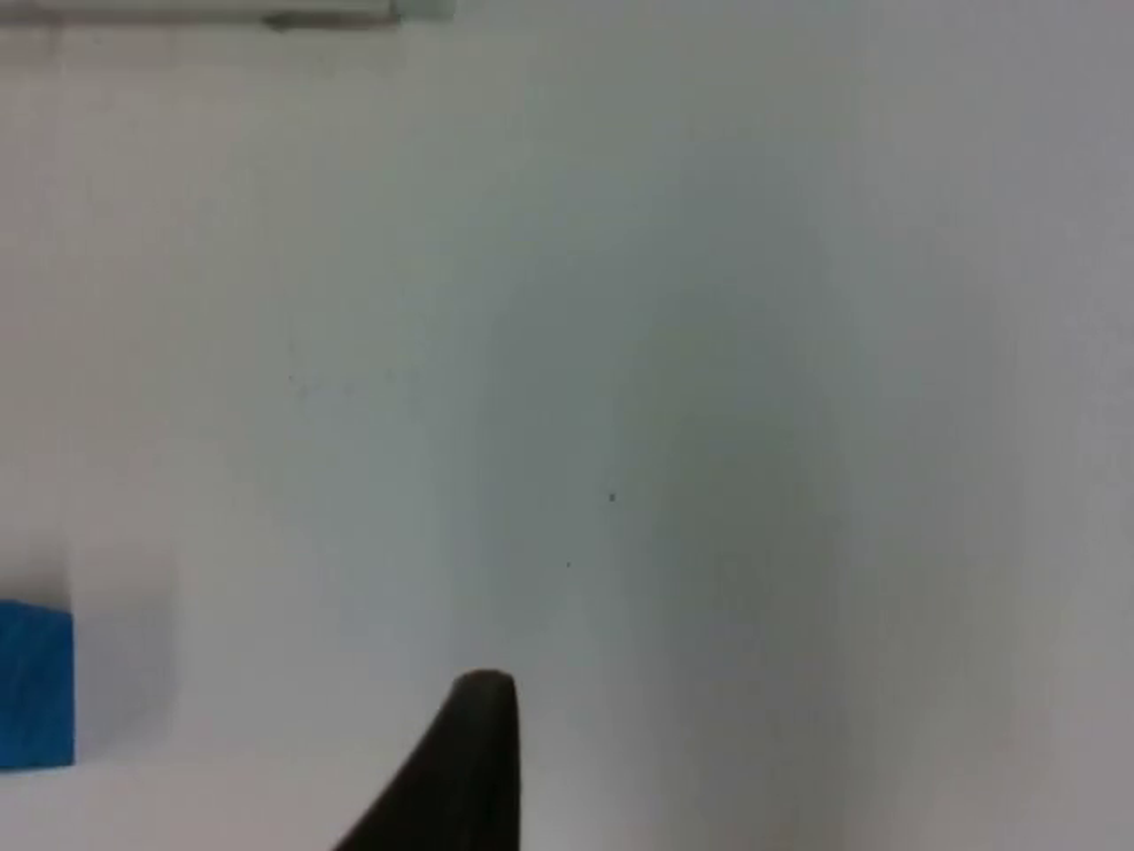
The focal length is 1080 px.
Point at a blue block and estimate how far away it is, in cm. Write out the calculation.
Location: (34, 683)
Endpoints: (38, 605), (38, 768)
Size in the image = 768 - 605 = 163 px
Real size ≈ 4.9 cm
Distance from the camera = focal length · real size / size in the image = 1080 · 4.9 / 163 = 32.5 cm
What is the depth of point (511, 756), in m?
0.10
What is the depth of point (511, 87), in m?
0.41
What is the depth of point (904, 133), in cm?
39.8
